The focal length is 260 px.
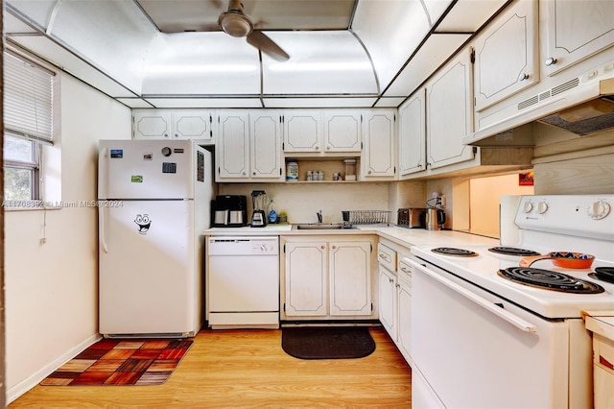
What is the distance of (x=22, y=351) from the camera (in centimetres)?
167

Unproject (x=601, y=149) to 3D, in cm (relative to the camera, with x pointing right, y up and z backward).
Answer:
(128, 24, -114)

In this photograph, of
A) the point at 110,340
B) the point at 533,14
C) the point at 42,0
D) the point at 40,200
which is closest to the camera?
the point at 533,14

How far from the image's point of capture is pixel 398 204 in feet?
9.49

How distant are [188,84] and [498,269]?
2.68 meters

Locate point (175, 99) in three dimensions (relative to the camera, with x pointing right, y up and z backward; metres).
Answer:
(-1.27, 1.01, -2.51)

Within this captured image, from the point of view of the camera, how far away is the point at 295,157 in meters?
3.00

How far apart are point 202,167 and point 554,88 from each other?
2.47m

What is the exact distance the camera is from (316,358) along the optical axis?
1991 millimetres

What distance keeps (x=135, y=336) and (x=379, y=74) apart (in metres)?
3.17

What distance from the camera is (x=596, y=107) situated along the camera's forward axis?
862 mm

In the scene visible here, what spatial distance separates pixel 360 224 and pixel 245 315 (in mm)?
1561

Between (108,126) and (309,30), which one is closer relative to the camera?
(309,30)

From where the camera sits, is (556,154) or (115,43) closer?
(556,154)

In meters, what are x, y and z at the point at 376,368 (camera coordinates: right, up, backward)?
(0.50, -1.18, -1.88)

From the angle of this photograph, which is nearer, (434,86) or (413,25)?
(413,25)

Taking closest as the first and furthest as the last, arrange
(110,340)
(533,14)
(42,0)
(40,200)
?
(533,14)
(42,0)
(40,200)
(110,340)

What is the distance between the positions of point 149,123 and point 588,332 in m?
3.38

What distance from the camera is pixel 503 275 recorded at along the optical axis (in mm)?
890

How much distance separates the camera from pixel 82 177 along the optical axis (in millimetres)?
2139

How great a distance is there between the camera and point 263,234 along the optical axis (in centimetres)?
247

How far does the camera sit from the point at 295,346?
2.17 m

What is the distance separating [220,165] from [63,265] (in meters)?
1.49
